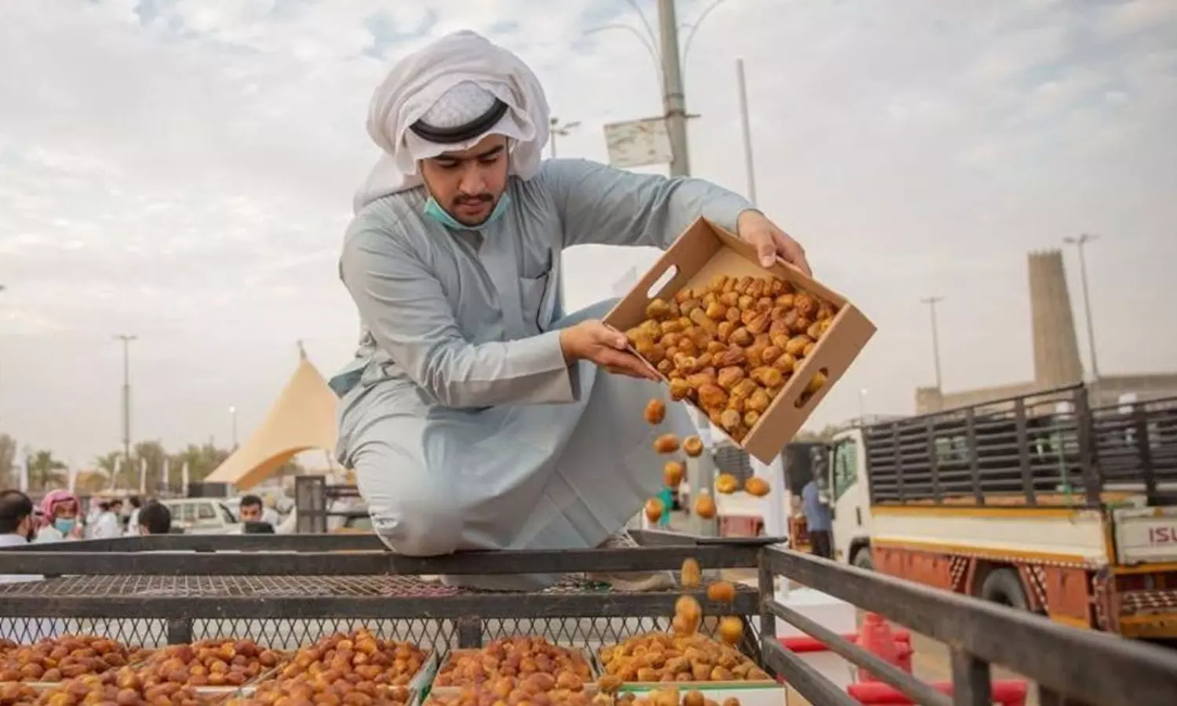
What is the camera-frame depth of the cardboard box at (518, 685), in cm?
202.3
